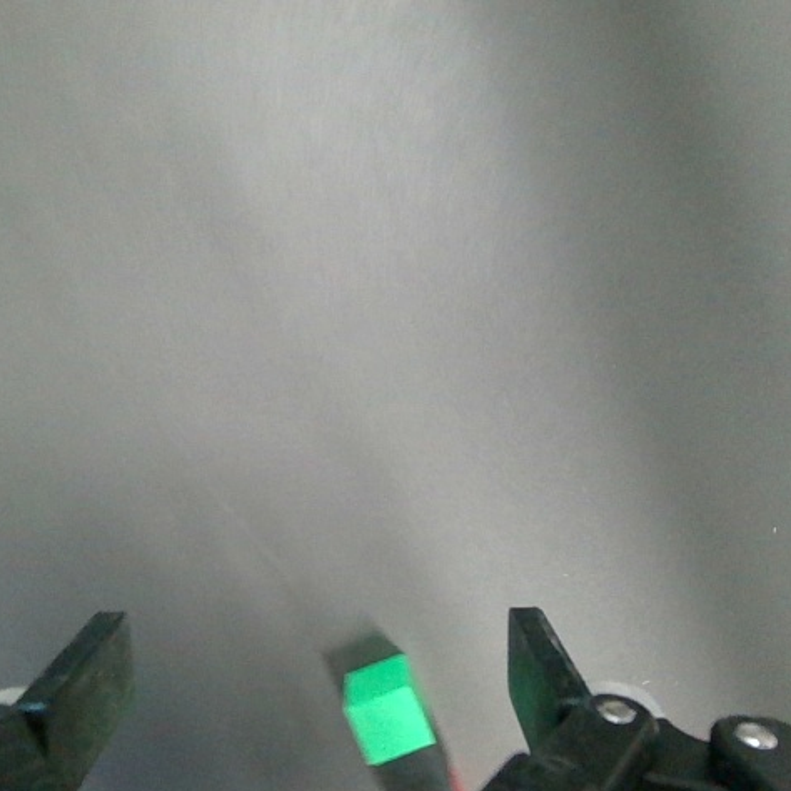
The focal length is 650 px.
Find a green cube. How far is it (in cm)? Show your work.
Location: (381, 700)
Edges: (351, 723), (420, 698)
Size in pixels = sqrt((420 - 351)^2 + (723 - 698)^2) = 73 px
Real size: about 3.8 cm
Distance from the camera = focal length * real size / size in pixels = 650 * 3.8 / 73 = 33.8 cm
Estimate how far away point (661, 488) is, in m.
0.354
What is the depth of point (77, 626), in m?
0.368
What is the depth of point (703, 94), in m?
0.323
